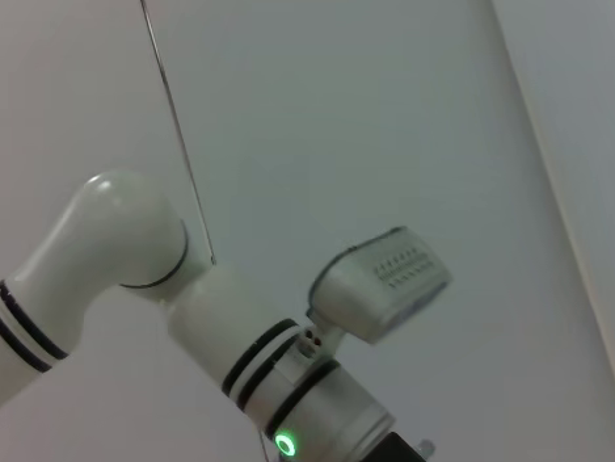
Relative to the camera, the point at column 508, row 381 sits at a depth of 0.901 m.
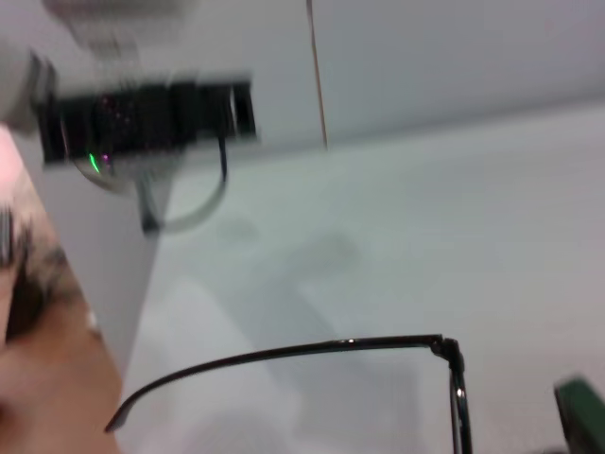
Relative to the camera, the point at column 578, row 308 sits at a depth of 0.470 m.
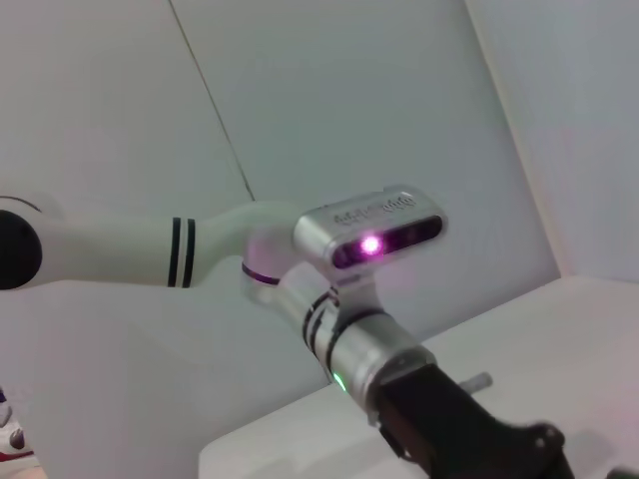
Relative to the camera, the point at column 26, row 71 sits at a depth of 0.781 m.
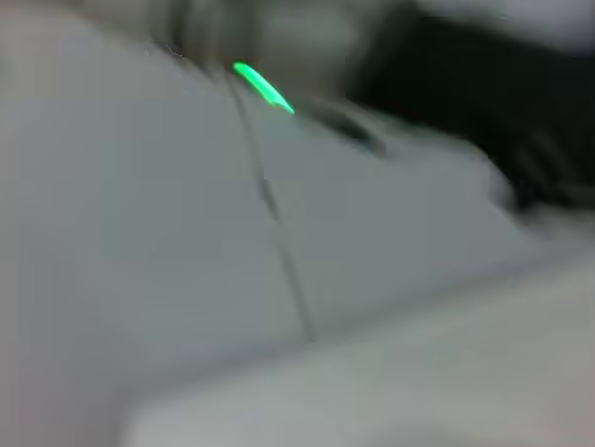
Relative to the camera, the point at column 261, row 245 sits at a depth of 0.854 m.
